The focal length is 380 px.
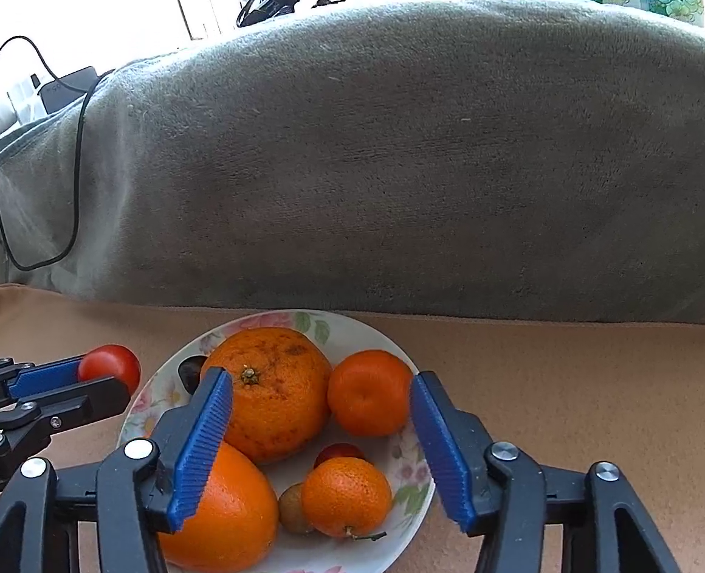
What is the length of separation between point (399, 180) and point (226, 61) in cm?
9.8

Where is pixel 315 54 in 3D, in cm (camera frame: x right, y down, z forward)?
(-1.3, -9.4, 13.1)

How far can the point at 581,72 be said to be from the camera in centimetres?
10.9

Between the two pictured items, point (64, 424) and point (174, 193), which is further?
point (174, 193)

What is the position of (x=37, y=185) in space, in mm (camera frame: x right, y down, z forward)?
(-252, -82, 214)

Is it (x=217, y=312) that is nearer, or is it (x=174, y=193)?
(x=174, y=193)

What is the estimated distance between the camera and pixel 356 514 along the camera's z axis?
0.415 ft

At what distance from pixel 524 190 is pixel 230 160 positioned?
14.0 cm

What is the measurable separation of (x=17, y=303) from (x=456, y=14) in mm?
552

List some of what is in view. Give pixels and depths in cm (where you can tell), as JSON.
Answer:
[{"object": "small mandarin", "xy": [369, 393], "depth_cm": 16.1}, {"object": "smaller mandarin", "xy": [346, 497], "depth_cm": 12.9}, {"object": "tan cloth", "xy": [589, 415], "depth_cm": 16.8}, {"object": "cherry tomato", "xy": [338, 452]}]

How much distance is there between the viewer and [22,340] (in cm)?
30.7

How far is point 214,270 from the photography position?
0.228 m

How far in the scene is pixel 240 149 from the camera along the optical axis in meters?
0.164

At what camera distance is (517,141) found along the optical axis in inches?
5.41

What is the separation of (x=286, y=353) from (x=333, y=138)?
0.334 ft

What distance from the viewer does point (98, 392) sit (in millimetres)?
131

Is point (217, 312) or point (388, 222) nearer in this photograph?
point (388, 222)

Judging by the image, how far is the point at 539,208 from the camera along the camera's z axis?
15.7 cm
